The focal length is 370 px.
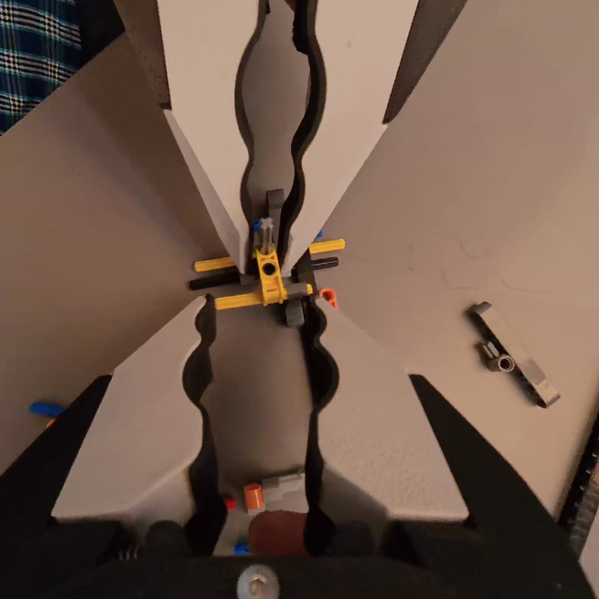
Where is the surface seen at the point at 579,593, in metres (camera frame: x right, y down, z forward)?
(0.040, 0.043, 0.053)

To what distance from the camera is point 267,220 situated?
5.31 inches

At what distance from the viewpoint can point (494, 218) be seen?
198 mm

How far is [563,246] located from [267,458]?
6.99 inches

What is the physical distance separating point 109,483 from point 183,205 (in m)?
0.146

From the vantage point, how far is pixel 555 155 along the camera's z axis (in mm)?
208

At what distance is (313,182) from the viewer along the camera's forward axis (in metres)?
0.124

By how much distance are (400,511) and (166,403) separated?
0.052 m

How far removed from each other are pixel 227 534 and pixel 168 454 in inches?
4.54

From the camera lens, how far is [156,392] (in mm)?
82

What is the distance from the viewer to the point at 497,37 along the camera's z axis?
0.711 ft

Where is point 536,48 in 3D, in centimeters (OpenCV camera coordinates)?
(12.0, -12.8, 21.8)

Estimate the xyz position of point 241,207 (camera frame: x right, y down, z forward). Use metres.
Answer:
(-0.020, -0.030, 0.125)

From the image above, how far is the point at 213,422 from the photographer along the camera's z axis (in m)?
0.162

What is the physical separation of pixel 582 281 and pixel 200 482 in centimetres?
20.7

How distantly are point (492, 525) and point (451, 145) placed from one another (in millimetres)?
186

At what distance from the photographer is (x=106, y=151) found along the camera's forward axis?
0.181 m

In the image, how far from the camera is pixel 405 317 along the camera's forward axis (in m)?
0.183
